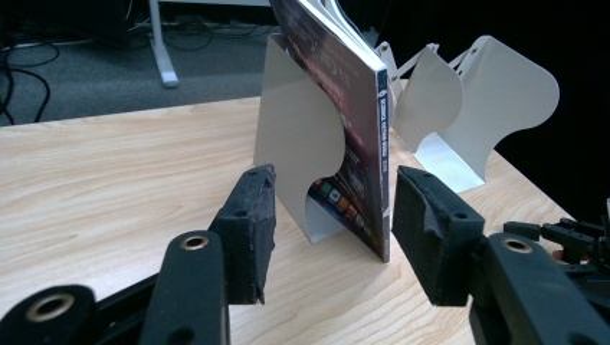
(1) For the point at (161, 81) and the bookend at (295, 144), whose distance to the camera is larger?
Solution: the point at (161, 81)
